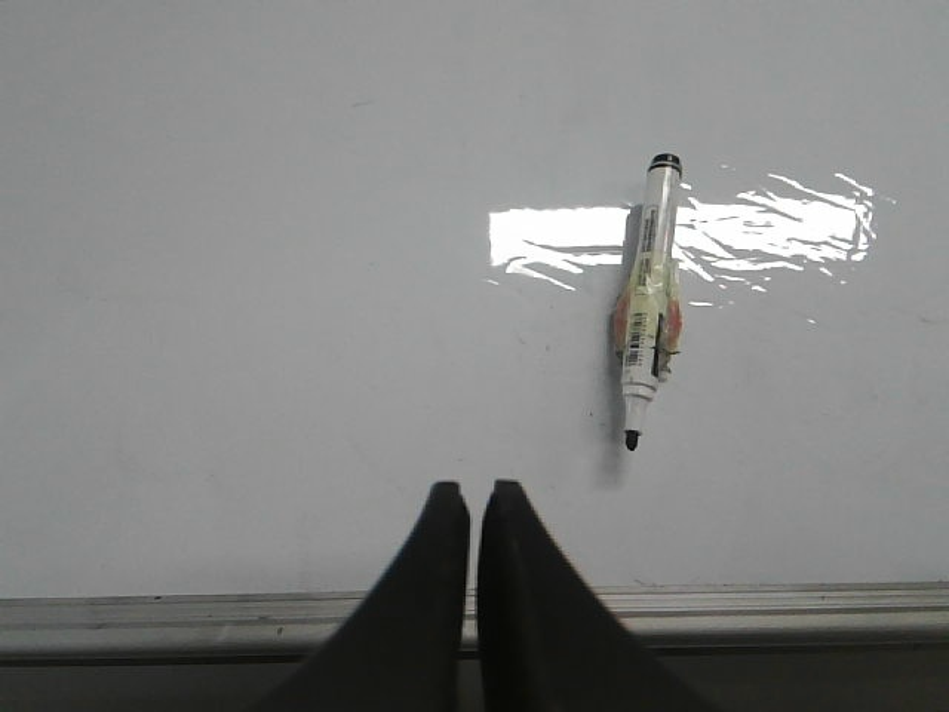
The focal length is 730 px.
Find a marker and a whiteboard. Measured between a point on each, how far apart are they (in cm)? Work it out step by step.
Marker: at (650, 295), depth ≈ 30.9 cm
Whiteboard: at (282, 312), depth ≈ 32.6 cm
Difference in the image plane ≈ 16.0 cm
Depth difference = 32.6 − 30.9 = 1.7 cm
Distance = √(difference in the image plane² + depth difference²) = √(16.0² + 1.7²) = 16.1 cm
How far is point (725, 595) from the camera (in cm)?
29.0
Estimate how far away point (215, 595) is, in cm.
28.3
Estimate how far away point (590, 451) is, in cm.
30.8
